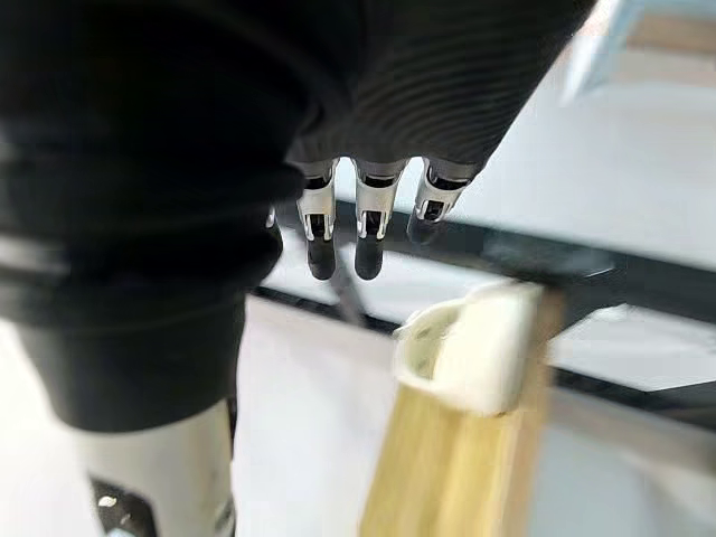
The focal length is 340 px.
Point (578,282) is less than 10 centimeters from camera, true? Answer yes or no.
No
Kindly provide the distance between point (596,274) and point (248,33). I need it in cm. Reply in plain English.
It comes to 25.1 centimeters.
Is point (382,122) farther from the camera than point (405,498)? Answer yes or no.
No
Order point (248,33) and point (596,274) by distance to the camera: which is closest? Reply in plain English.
Closer: point (248,33)
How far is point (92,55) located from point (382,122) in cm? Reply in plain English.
Somewhere around 4.8 centimeters.
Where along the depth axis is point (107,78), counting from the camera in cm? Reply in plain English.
3.2 centimeters.
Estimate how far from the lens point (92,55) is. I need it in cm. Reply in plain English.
3.1 centimeters or so.
